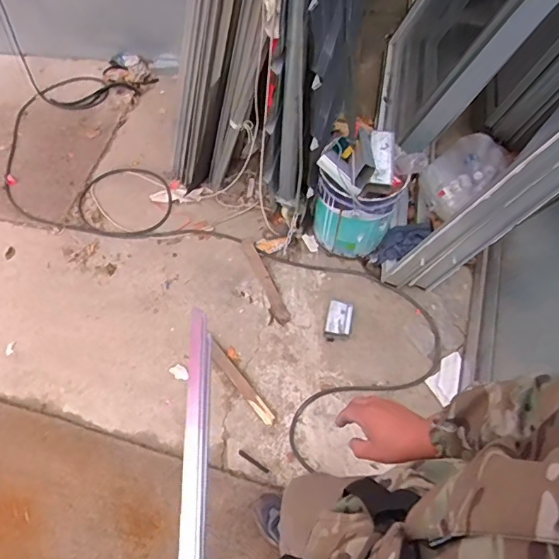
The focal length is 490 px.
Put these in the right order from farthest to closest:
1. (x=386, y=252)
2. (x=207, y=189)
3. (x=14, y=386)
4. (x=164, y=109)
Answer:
(x=164, y=109) → (x=207, y=189) → (x=386, y=252) → (x=14, y=386)

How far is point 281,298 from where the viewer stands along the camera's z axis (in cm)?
177.7

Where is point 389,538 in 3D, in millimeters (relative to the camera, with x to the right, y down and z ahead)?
(78, 185, 355)

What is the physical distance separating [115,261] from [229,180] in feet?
1.906

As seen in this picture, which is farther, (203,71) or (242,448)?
(203,71)

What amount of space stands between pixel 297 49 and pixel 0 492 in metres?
1.521

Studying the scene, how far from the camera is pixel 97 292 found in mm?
1797

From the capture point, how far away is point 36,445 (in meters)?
1.476

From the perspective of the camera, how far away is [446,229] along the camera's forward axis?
1.467 metres

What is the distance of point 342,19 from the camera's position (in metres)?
1.384

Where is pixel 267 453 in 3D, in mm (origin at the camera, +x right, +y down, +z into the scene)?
(-36, 517, 1466)

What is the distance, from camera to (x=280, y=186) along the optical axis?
1.842 metres

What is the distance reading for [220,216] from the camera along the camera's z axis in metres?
2.009

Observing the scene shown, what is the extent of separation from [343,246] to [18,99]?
68.36 inches

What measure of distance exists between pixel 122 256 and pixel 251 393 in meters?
0.756

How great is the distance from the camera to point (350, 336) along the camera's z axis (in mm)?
1672

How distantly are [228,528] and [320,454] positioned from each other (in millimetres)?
327

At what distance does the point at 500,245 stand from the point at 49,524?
5.704 ft

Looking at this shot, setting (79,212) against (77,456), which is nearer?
(77,456)

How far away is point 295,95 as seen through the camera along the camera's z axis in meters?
1.477

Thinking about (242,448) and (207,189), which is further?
(207,189)

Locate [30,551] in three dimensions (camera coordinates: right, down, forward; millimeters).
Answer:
(-683, 745, 1329)

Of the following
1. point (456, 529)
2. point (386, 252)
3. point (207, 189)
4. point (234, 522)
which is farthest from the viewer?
point (207, 189)
